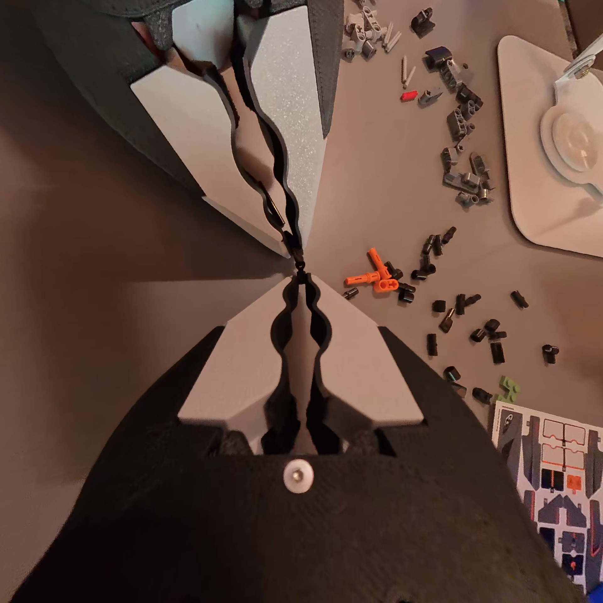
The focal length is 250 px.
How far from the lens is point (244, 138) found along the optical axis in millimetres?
169

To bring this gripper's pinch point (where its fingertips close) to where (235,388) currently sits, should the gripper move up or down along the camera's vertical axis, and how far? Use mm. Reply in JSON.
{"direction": "down", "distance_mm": 39}

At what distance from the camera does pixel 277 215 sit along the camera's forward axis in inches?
6.57

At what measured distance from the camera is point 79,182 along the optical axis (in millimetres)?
139

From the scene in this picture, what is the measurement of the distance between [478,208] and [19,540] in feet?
1.15

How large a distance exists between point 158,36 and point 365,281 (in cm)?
14.7

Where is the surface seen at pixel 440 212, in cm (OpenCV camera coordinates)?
(11.4, -7.3, 20.7)

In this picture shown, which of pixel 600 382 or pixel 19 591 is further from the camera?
pixel 600 382

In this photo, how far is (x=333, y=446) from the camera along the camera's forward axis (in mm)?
156

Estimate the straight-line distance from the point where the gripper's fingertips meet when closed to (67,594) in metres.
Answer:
0.13

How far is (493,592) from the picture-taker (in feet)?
0.12

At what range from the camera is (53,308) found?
127 millimetres

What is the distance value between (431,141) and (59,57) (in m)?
0.24

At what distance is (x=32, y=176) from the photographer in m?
0.13

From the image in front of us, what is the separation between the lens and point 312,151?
4.55 inches

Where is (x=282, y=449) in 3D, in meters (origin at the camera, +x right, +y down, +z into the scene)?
(-0.011, 0.086, 0.147)

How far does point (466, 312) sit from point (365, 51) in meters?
0.23

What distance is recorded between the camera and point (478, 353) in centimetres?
19.7

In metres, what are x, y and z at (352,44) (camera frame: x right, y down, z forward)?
(0.039, -0.200, 0.197)

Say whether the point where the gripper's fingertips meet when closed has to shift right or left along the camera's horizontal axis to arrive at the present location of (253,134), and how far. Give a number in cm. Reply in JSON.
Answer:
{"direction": "left", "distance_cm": 3.3}

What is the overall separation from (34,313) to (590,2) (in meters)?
0.67

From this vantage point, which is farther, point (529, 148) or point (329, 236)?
point (529, 148)

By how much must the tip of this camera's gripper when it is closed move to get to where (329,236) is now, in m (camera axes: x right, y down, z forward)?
(0.019, -0.030, 0.024)

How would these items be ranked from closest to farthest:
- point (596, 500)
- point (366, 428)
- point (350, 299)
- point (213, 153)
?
point (366, 428) → point (213, 153) → point (350, 299) → point (596, 500)

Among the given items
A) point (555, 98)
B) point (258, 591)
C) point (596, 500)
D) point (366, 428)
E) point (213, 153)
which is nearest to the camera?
point (258, 591)

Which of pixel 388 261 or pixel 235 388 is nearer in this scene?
pixel 235 388

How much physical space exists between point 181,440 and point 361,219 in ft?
0.57
